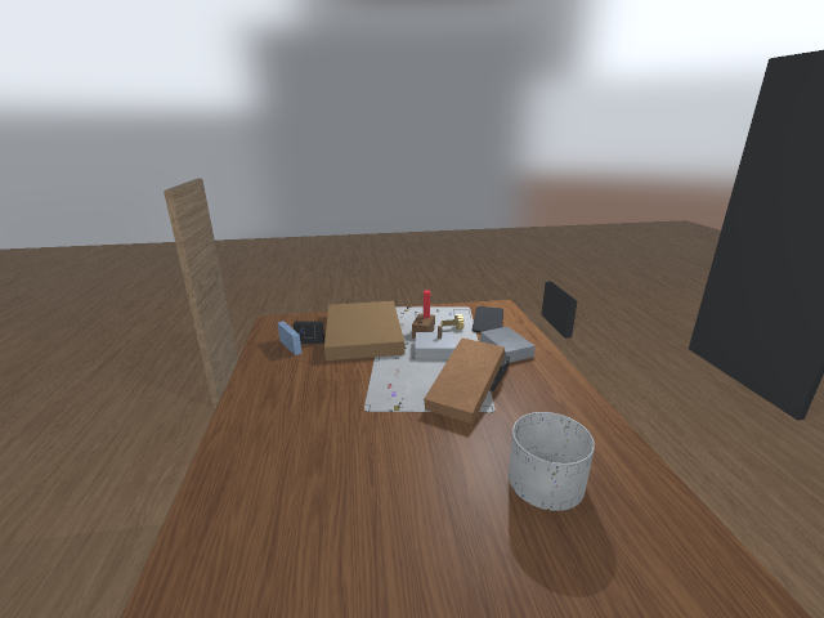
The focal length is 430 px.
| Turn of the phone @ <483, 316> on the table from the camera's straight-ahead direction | 13 deg |
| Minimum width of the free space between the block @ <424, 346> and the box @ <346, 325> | 2 centimetres |
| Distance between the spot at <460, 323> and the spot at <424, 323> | 10 centimetres |
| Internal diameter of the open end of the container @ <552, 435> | 10 centimetres |
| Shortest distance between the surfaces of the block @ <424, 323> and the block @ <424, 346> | 1 centimetre |
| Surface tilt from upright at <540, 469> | 0 deg |
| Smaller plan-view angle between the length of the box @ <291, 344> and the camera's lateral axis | 53 deg |
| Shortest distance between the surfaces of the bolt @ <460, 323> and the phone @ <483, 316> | 2 centimetres |
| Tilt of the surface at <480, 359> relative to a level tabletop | 13 deg |
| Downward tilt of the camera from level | 23 deg |
